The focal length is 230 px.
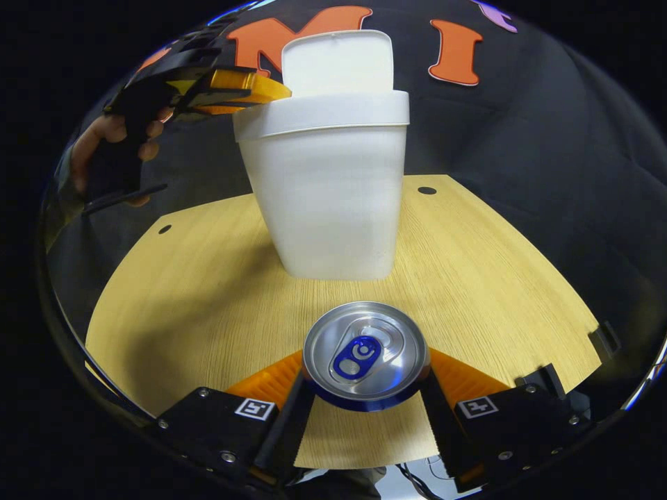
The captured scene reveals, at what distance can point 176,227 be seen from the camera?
21.56 inches

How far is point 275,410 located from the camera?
2.71 inches

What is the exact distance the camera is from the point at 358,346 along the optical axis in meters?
0.100

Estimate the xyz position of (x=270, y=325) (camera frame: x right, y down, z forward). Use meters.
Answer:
(-0.086, 0.111, 0.271)

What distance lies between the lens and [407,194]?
0.523 metres

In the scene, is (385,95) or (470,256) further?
(470,256)

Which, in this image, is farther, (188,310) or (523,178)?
(523,178)

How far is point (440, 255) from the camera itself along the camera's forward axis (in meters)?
0.336

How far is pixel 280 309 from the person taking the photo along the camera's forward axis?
0.955 feet

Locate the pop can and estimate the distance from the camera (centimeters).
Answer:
(365, 355), 9.7 centimeters

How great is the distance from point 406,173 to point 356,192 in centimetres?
50.4

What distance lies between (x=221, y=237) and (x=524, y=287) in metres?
0.595

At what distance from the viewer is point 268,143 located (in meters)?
0.189

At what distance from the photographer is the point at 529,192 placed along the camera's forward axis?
1.484 ft

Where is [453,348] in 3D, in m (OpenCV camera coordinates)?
(0.137, 0.132, 0.209)

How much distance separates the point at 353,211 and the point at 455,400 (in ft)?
0.701

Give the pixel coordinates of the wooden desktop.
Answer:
[487, 278]

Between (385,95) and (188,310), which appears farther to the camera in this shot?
(188,310)

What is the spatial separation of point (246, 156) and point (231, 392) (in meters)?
0.240
